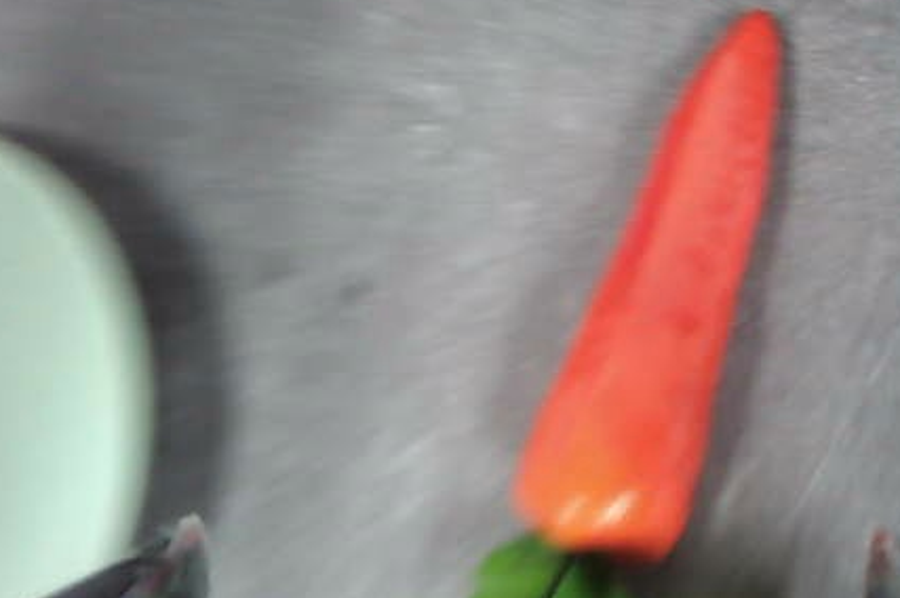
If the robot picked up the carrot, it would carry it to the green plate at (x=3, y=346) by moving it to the left in the frame.
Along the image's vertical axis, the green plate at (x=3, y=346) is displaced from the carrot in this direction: up.
